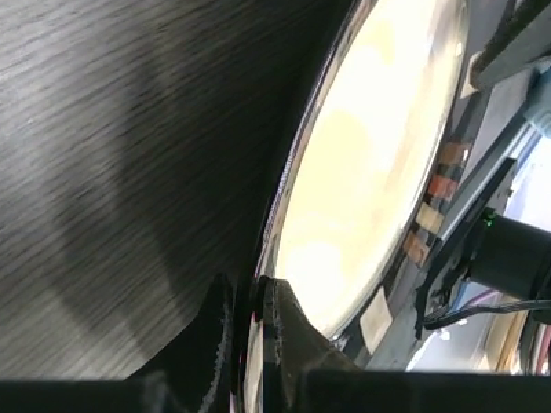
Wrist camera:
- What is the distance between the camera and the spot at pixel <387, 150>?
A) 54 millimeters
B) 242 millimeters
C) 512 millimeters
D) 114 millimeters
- B
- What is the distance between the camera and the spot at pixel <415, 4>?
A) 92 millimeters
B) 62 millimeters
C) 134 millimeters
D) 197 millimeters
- D
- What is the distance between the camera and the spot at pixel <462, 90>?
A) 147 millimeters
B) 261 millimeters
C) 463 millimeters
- B
